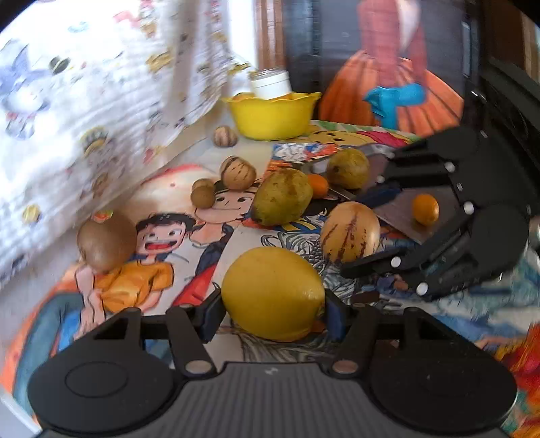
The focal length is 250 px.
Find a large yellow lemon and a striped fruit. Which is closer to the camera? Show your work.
Large yellow lemon: pixel (272, 292), depth: about 12.4 cm
Striped fruit: pixel (351, 230), depth: about 17.4 cm
Depths: 12.4 < 17.4
Answer: large yellow lemon
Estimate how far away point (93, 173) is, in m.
0.166
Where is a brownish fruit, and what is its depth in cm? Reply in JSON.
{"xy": [105, 239], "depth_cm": 18.3}
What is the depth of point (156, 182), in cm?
31.2
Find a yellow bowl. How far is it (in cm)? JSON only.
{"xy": [282, 117], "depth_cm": 45.9}
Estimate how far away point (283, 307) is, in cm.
12.3
